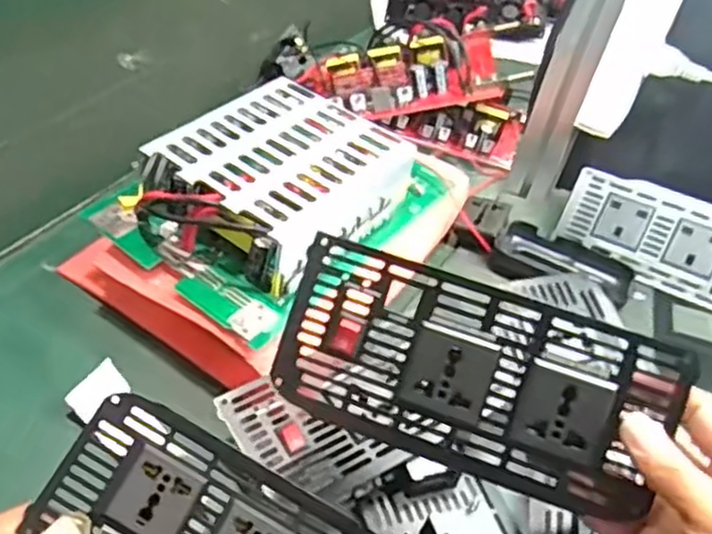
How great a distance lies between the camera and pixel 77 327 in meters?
0.497

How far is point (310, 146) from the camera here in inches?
20.94

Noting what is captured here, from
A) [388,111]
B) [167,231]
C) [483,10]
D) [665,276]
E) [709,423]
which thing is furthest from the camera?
[483,10]

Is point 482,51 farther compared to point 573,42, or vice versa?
point 482,51

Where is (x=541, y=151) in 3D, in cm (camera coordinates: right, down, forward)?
(16.5, -10.6, 66.7)

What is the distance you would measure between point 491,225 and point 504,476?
301 mm

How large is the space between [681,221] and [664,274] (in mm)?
47

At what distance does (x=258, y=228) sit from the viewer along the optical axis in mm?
476

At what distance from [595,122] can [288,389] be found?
1.320 ft

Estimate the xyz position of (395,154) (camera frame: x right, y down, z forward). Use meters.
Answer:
(0.028, -0.086, 0.546)

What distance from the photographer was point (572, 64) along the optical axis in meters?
0.613

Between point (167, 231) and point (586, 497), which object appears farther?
point (167, 231)

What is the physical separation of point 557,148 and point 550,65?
0.076 metres

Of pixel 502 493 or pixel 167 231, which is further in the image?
pixel 167 231

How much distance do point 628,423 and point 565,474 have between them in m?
0.038

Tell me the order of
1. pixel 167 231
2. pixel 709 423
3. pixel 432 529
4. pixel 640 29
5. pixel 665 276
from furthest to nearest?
pixel 665 276, pixel 640 29, pixel 167 231, pixel 432 529, pixel 709 423

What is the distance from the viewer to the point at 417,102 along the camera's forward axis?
0.722 metres

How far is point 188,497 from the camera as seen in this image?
36.4 centimetres

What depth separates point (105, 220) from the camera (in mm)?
510

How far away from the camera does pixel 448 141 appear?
0.758 m

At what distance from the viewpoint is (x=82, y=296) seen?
52.1 centimetres

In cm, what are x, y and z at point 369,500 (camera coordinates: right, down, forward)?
(0.6, 14.6, 44.7)

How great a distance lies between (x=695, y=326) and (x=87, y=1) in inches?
67.82
